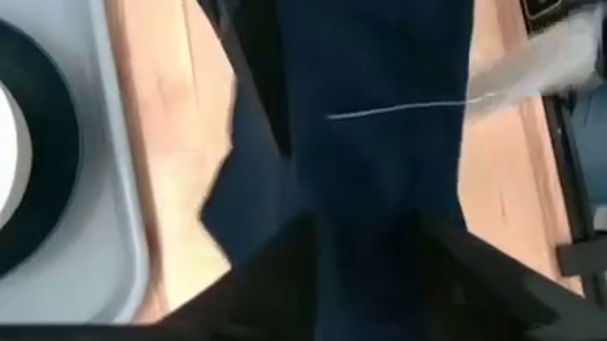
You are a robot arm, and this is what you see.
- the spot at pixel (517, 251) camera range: 0.40 m
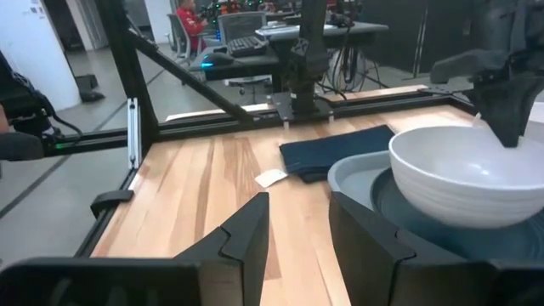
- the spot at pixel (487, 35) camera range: 0.30 m
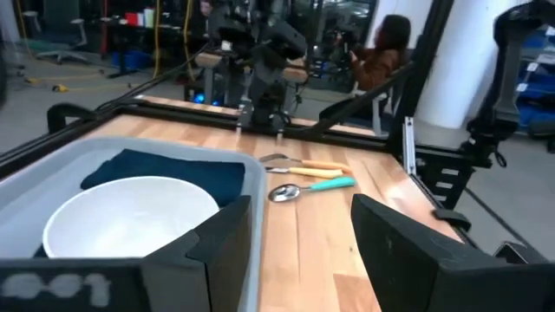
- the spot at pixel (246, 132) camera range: 0.75 m
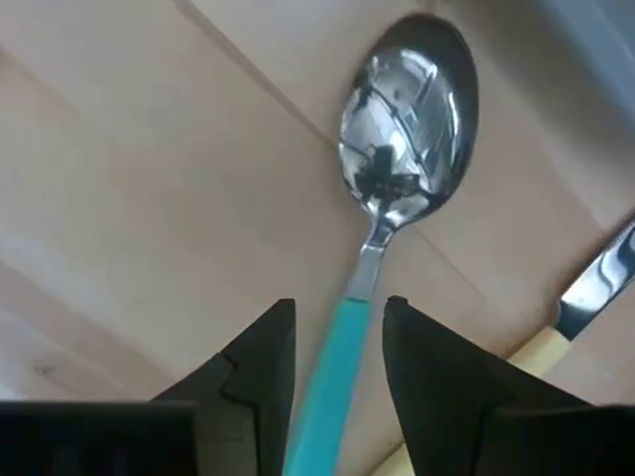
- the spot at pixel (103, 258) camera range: 0.13 m
